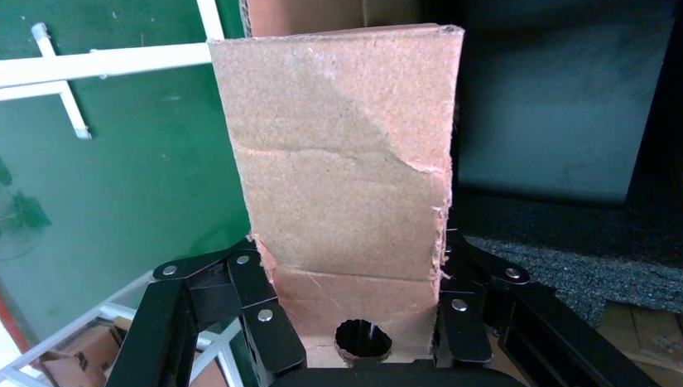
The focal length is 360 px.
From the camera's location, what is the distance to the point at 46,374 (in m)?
1.626

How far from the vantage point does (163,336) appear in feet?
0.285

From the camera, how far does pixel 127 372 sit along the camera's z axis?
0.076 meters

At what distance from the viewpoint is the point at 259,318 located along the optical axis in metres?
0.092

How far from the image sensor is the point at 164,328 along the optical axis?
89 mm
